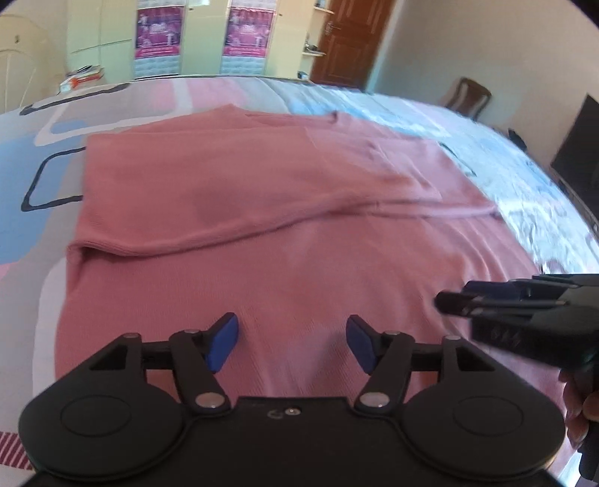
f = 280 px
Would the pink ribbed knit garment located at (261,195) be farther from the viewpoint than point (273,45)? Return a boolean. False
Distance from camera to point (345,196): does it exceed 400 millimetres? Return a boolean. False
point (449,117) further than 1400 millimetres from cam
Return a boolean. False
Quick one: depth of point (470,57)? Tell me briefly. Its depth is about 1779 millimetres.
Work out how far point (119,267) is from the camera's viewpoint. Tell me briefly. Point (119,267) sits about 157 millimetres away.
Where along the depth axis is point (386,50), counting from the camera? Tell me briefly. Roughly 2726 millimetres.
Please determine how far apart the pink ribbed knit garment located at (261,195) and point (391,390) are. Tell me briefly. approx 195 millimetres
